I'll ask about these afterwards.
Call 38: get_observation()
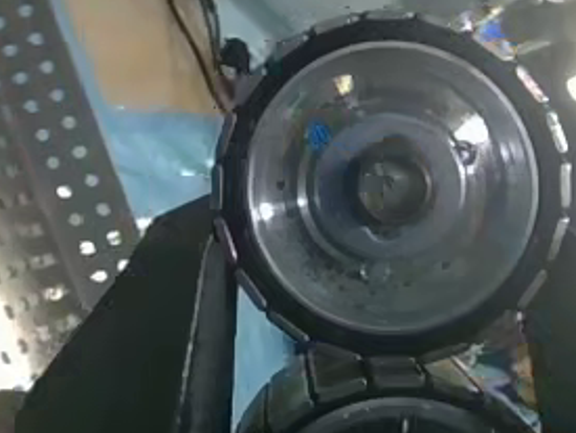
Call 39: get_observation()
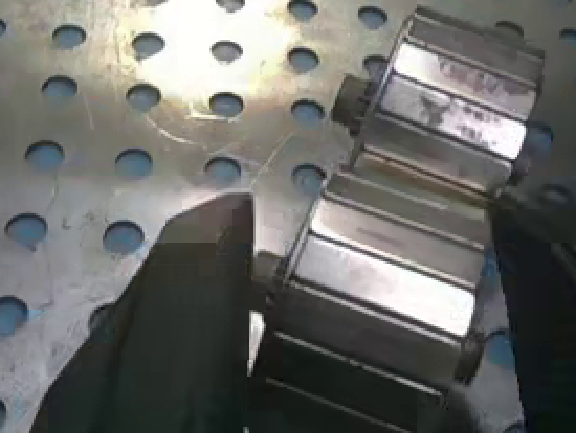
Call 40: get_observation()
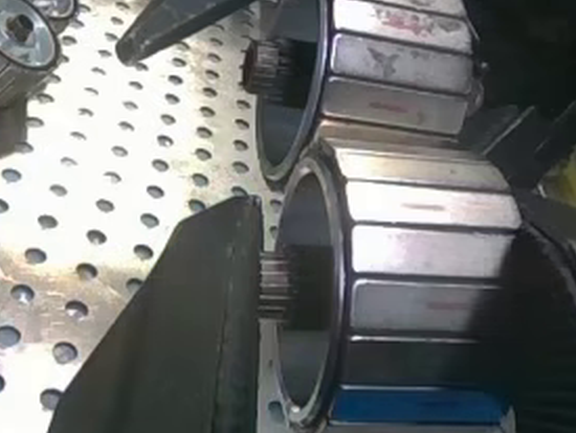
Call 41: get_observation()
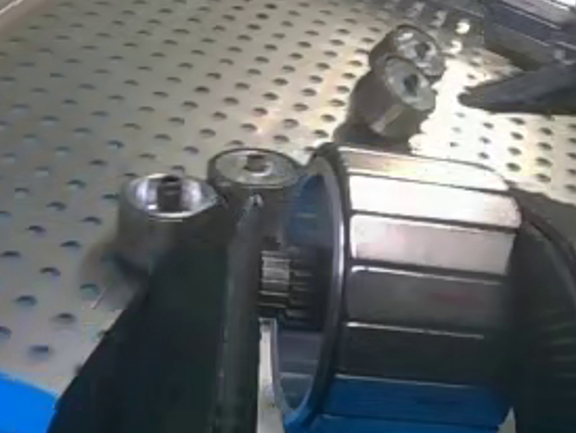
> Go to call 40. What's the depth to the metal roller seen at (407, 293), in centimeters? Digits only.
8.3
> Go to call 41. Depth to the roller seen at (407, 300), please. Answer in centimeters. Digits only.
8.5
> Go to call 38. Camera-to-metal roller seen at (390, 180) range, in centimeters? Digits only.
8.2
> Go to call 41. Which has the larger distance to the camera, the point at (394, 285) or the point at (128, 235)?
point at (128, 235)
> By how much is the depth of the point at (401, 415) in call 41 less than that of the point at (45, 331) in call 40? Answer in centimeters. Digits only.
12.3
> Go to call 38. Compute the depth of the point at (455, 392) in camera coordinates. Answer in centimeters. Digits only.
7.6
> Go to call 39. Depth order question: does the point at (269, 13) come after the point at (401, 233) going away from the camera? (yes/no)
Yes.
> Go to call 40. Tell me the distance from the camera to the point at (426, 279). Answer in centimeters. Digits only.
8.4
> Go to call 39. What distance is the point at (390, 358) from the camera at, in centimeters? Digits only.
10.2
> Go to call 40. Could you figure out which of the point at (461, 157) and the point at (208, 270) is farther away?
point at (461, 157)
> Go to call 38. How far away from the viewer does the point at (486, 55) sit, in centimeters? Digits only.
8.0
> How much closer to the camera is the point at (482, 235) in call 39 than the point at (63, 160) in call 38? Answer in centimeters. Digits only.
26.9
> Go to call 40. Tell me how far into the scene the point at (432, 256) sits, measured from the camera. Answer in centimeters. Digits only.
8.5
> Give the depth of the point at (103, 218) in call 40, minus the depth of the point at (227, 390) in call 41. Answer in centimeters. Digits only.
18.4
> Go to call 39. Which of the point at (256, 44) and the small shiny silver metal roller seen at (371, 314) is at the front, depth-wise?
small shiny silver metal roller seen at (371, 314)
